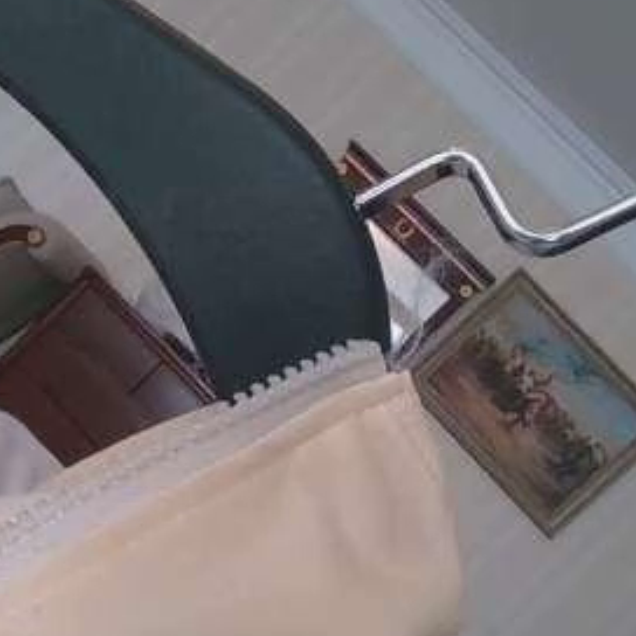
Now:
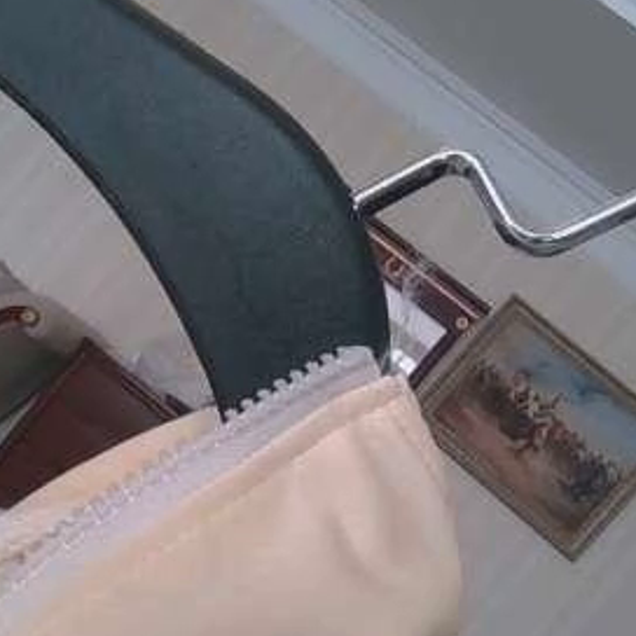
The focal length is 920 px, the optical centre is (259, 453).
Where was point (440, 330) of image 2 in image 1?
[443, 297]
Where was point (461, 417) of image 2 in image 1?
[455, 385]
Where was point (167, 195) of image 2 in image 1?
moved
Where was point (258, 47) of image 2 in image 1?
out of view
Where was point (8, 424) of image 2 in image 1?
[2, 347]
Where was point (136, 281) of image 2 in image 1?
hidden
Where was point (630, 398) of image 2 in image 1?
[623, 382]
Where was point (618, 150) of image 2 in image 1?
out of view
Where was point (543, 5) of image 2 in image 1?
out of view
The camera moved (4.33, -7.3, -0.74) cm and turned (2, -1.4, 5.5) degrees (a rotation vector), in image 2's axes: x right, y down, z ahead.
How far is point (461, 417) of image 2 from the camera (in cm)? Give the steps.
Same point in image 1: (455, 385)
Lens distortion: small
Corrected for the turn = (455, 385) rotated by (-2, 1.4, -5.5) degrees = (472, 397)
Shift in y = 397 − 417 = -20 px
Pixels from centre = 397 − 453 = -56 px
Depth = (focal length × move down − pixels from centre × move ahead) ÷ shift = (920 × (-7.3) − (-56) × (-0.74)) ÷ (-20) = (-6716 − 41.44) ÷ (-20) = -6757.44 ÷ (-20) = 337.9 cm
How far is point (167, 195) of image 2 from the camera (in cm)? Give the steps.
Same point in image 1: it moved, so can't triangulate
Depth ≈ 15.6 cm
